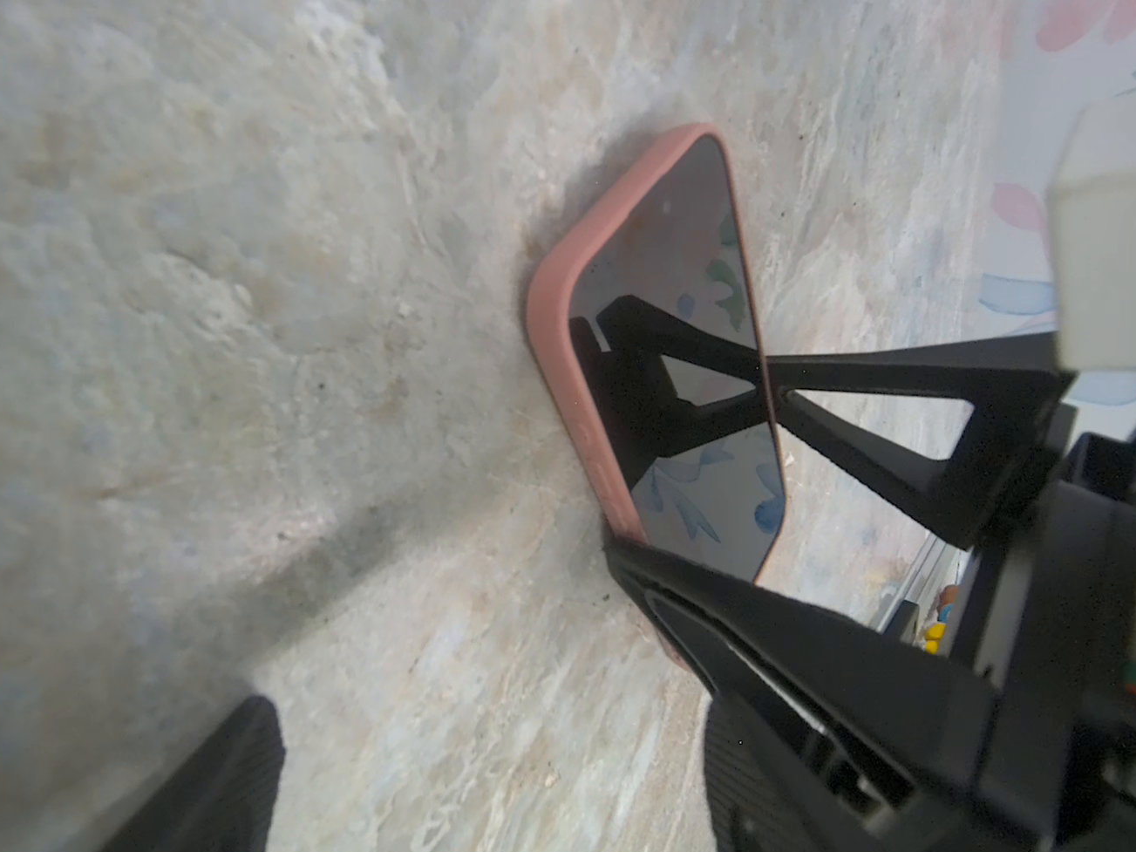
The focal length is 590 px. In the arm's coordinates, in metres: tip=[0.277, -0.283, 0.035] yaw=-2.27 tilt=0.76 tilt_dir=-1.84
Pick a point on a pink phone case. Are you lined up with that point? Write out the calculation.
Pink phone case: at (560, 325)
Where the gripper would land if lowered straight down: (394, 651)
Offset right in the picture ~ 0.035 m
Offset up in the picture ~ 0.057 m
Picture right, in the arm's axes = (cos(yaw), sin(yaw)) = (cos(-2.27), sin(-2.27)) = (-0.644, -0.765)
Picture up, in the arm's axes = (-sin(yaw), cos(yaw)) = (0.765, -0.644)
Move = offset right * picture right + offset up * picture up = 0.035 * (-0.644, -0.765) + 0.057 * (0.765, -0.644) = (0.021, -0.063) m
New position = tip + move = (0.277, -0.283) + (0.021, -0.063) = (0.298, -0.346) m
Distance to move = sqrt(0.021**2 + (-0.063)**2) = 0.066 m
Lined up (within 0.02 m)? 0.066 >= 0.02, so no
